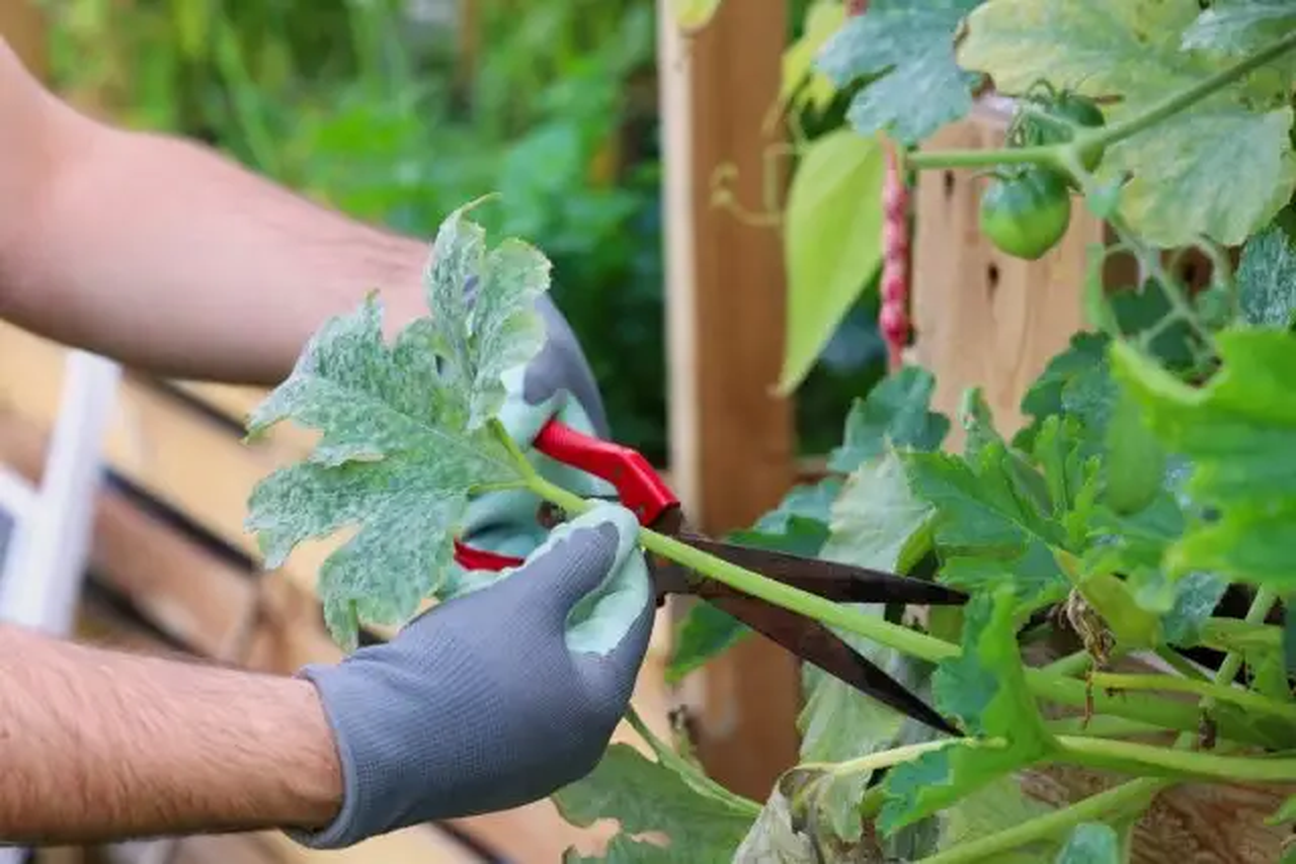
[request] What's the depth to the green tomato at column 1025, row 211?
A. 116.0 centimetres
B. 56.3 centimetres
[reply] A.
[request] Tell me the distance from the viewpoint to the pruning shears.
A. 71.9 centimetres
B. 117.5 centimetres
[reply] B.
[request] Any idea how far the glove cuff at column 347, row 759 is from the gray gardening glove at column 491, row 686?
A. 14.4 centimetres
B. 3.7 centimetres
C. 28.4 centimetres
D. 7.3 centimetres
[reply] D.
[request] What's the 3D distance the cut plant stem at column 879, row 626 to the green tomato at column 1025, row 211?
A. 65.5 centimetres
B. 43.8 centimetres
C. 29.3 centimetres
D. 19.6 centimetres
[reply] D.
